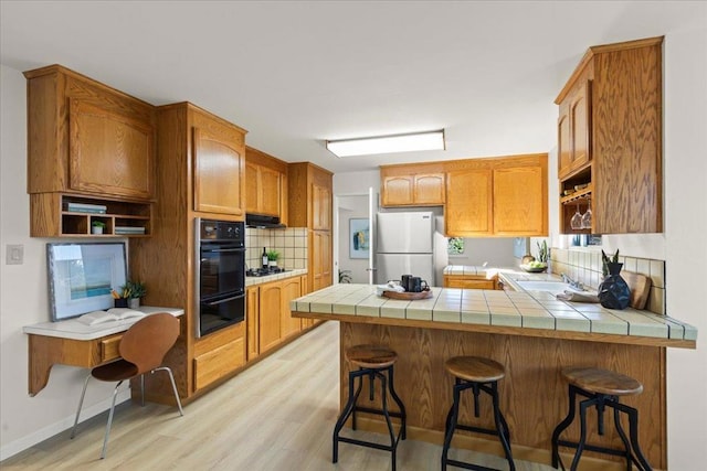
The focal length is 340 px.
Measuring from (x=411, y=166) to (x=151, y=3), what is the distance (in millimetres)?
3484

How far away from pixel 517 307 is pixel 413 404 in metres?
0.91

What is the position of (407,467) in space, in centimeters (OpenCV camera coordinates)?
(30, 130, 192)

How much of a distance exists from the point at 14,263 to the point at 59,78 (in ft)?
3.72

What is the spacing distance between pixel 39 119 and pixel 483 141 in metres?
3.57

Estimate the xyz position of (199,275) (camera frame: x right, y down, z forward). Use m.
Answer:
(-1.20, 0.31, 2.65)

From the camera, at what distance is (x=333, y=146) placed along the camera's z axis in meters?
3.48

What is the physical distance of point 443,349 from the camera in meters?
2.13

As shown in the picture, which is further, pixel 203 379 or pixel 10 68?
pixel 203 379

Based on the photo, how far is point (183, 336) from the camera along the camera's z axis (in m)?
2.58

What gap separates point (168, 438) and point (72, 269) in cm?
129

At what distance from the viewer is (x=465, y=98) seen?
96.5 inches

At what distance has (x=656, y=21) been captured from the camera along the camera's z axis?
1581mm

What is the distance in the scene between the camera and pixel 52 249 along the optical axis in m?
2.19

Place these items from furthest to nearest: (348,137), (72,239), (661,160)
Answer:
(348,137)
(72,239)
(661,160)

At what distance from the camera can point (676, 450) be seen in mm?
1728

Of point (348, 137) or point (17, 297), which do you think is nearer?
point (17, 297)

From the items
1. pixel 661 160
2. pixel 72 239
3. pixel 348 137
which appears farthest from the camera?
pixel 348 137

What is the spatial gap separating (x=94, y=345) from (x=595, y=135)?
3101 millimetres

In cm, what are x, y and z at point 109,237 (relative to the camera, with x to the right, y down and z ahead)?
(-180, 2, 252)

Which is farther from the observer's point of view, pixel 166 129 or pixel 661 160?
pixel 166 129

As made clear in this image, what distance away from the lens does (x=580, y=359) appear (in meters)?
1.89

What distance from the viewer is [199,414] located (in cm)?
251
